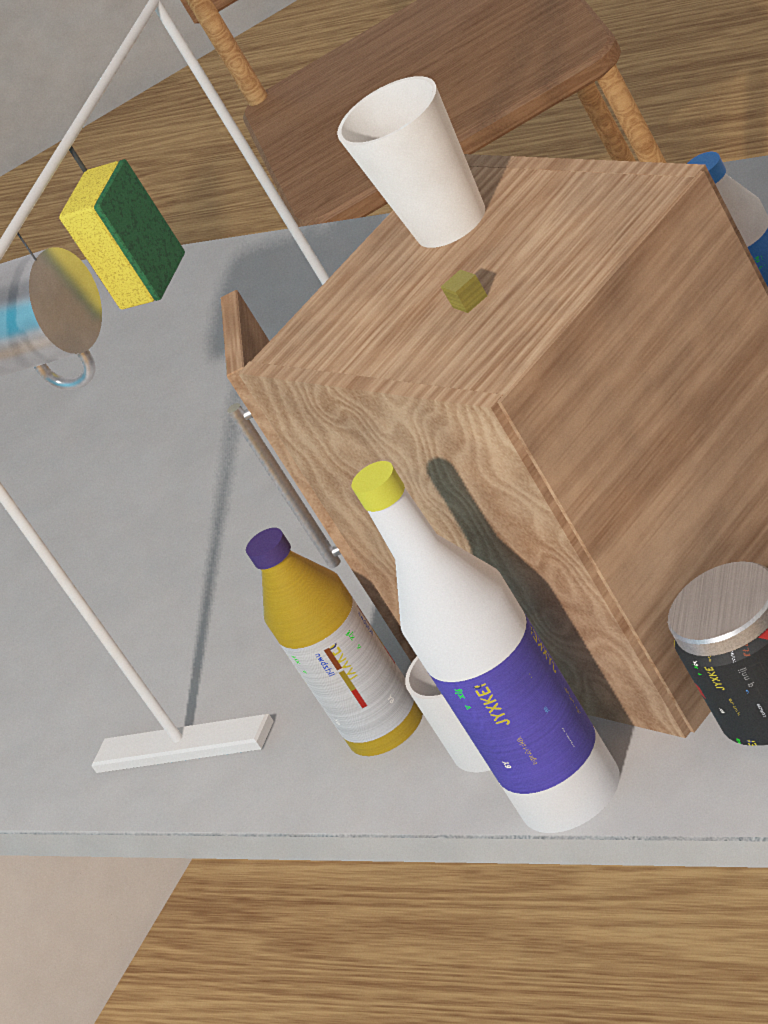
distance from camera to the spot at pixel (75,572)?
2.6 m
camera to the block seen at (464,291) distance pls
2.0 m
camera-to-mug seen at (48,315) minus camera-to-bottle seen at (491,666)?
0.3 m
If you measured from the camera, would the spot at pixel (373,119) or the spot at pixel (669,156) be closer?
The spot at pixel (373,119)
